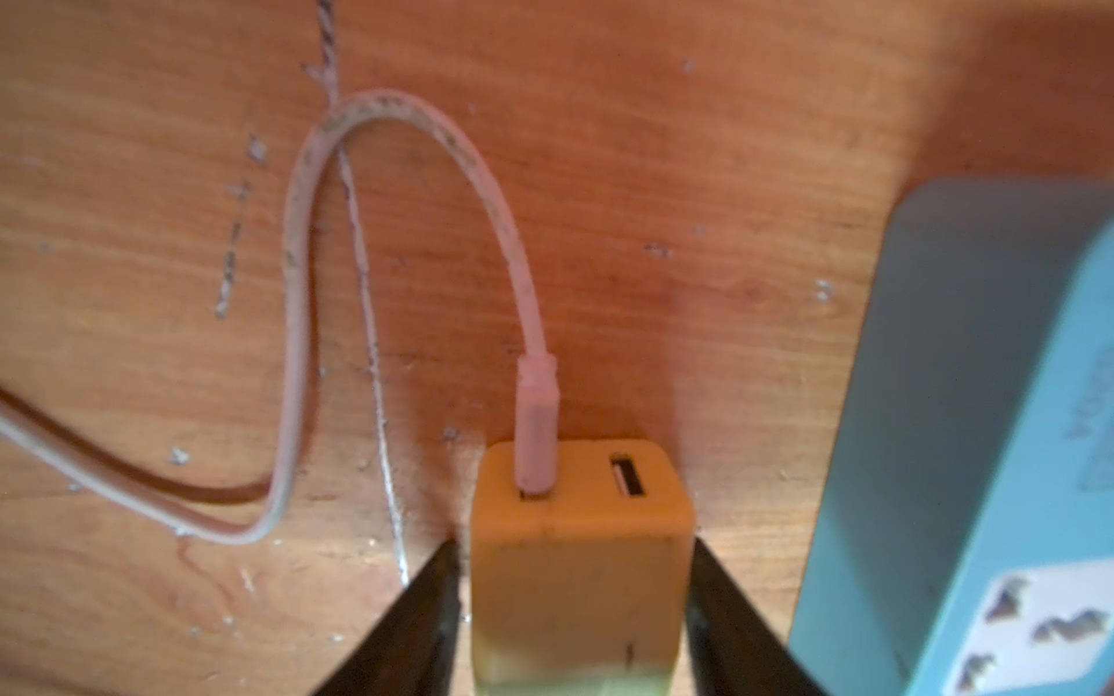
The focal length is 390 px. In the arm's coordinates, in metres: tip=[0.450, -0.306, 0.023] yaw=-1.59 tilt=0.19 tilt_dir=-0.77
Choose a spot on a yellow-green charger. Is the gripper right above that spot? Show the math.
Yellow-green charger: at (578, 597)
Where the gripper would land: (563, 557)
Error right in the picture: about 0.000 m
Error up in the picture: about 0.016 m (as if seen from straight overhead; perspective puts the point's pixel below the landing spot)
Picture right, in the arm's axes = (cos(yaw), sin(yaw)) = (cos(-1.59), sin(-1.59)) = (-0.019, -1.000)
Picture up, in the arm's axes = (-sin(yaw), cos(yaw)) = (1.000, -0.019)
Move = error right * picture right + error up * picture up = 0.000 * (-0.019, -1.000) + 0.016 * (1.000, -0.019) = (0.016, 0.000) m
Goal = tip + move = (0.450, -0.306) + (0.016, 0.000) = (0.466, -0.306) m
Distance to move = sqrt(0.016^2 + 0.000^2) = 0.016 m
Lined up (within 0.02 m)? 0.016 < 0.02, so yes
